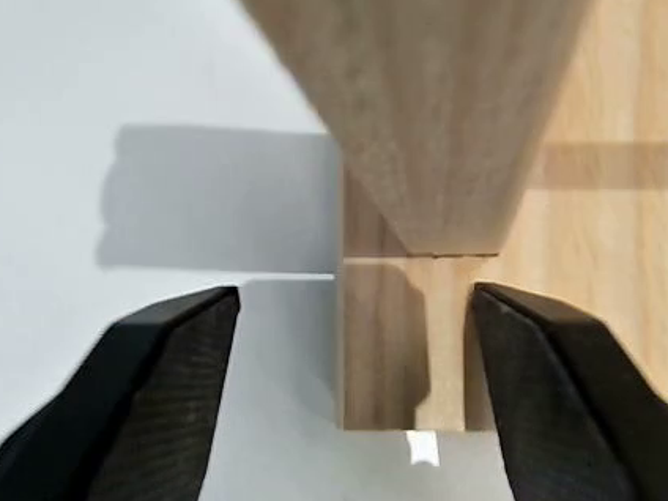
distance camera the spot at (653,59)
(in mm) About 115 millimetres from the camera.
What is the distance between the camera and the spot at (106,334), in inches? Around 2.8 inches.
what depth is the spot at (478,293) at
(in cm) About 9.6 centimetres from the camera.
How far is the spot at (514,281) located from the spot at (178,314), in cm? I get 7.0 centimetres.
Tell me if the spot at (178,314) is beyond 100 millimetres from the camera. No
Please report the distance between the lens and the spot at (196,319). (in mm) 80 millimetres from the camera.
